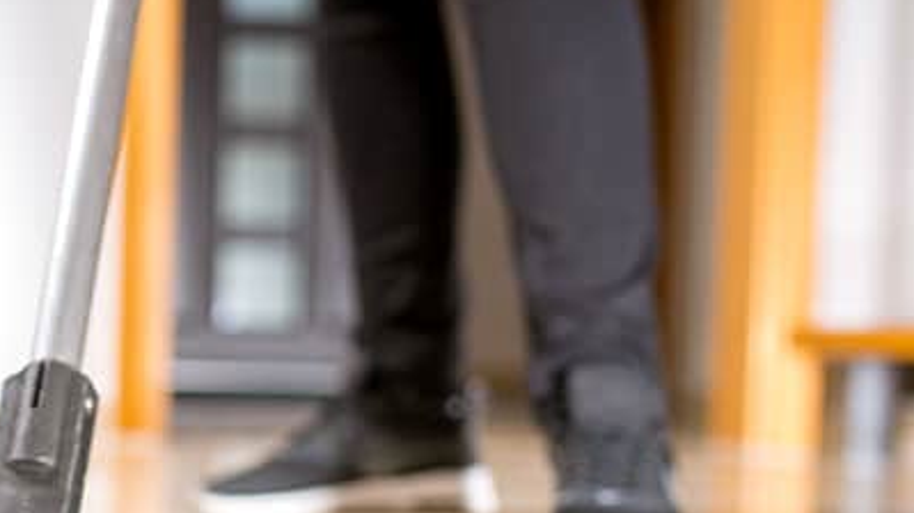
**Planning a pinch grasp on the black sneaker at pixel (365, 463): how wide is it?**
roughly 0.09 metres

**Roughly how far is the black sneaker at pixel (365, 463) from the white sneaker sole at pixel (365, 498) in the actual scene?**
roughly 0.20 metres

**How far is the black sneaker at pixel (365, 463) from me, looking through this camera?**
roughly 2.23 metres

